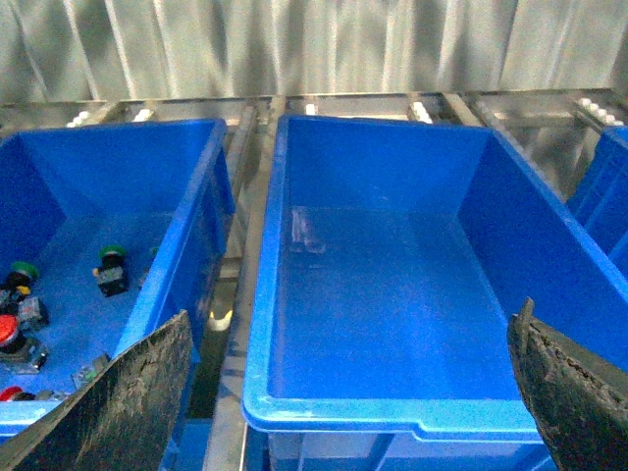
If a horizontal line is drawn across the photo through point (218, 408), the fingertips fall above it.
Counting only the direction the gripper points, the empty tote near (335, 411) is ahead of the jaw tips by 8.3 centimeters.
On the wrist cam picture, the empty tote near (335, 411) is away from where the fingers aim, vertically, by 14.7 centimeters down.
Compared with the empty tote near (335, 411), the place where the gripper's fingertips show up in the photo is higher.
